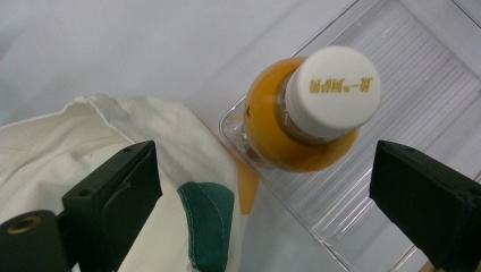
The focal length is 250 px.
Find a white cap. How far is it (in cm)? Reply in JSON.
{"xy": [332, 88], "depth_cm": 7.9}
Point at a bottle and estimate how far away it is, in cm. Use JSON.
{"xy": [313, 99], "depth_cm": 7.9}
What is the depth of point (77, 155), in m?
0.163
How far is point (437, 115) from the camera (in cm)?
26.0
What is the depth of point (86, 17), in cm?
25.5
